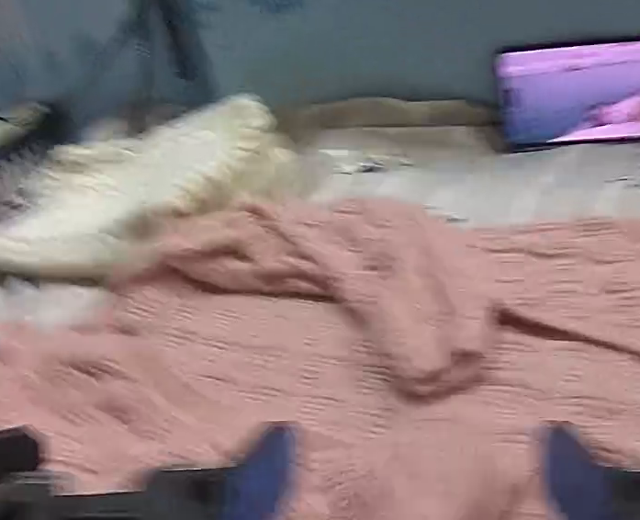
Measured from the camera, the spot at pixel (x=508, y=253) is 0.29 m away.
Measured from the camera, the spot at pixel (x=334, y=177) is 0.45 m away.
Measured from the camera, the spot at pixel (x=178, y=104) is 0.63 m away.
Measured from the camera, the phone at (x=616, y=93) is 0.42 m away.
